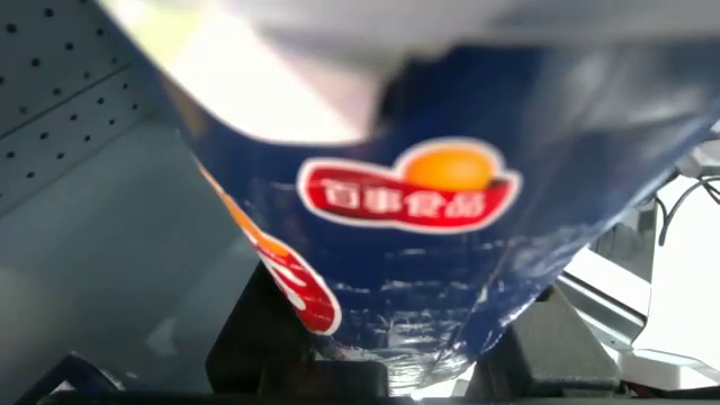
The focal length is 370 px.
What's the distance from my viewpoint to pixel (x=660, y=244)? Answer: 384 millimeters
Given pixel (x=23, y=370) and pixel (x=681, y=235), return the one closer to the camera. Answer: pixel (x=23, y=370)
What depth does the camera see pixel (x=650, y=356) at? Answer: 326 millimeters
Depth of pixel (x=662, y=282) from the viewer? Answer: 361 millimeters
